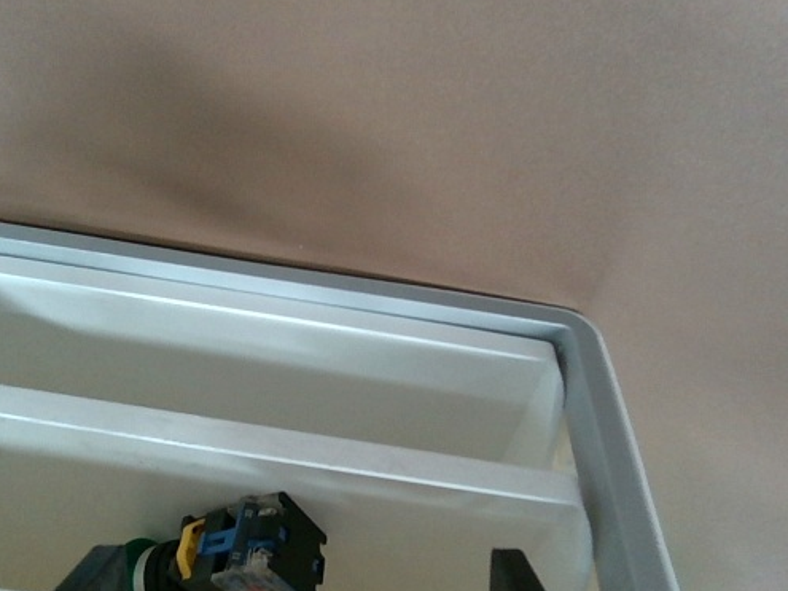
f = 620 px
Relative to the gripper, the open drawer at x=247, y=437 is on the left.
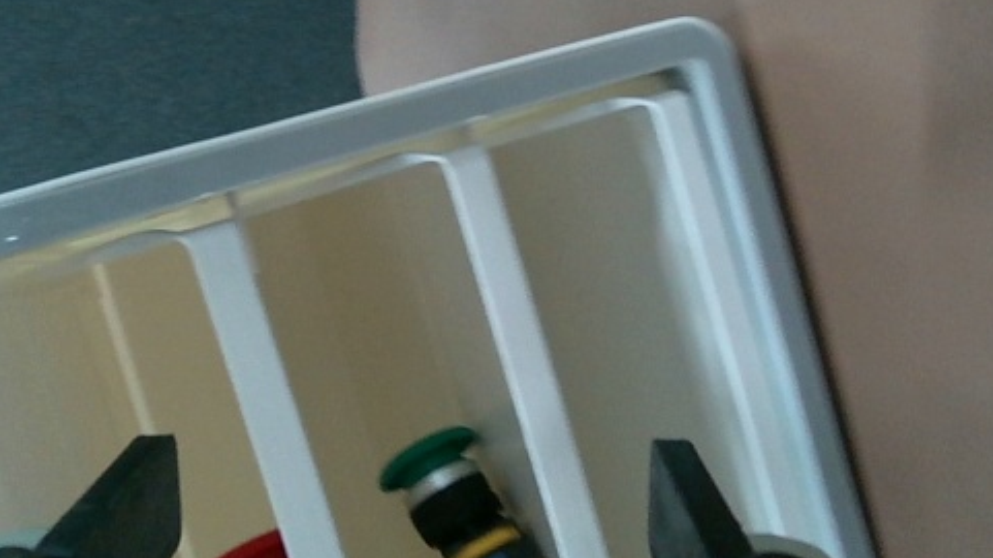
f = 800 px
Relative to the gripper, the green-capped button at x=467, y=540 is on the right.
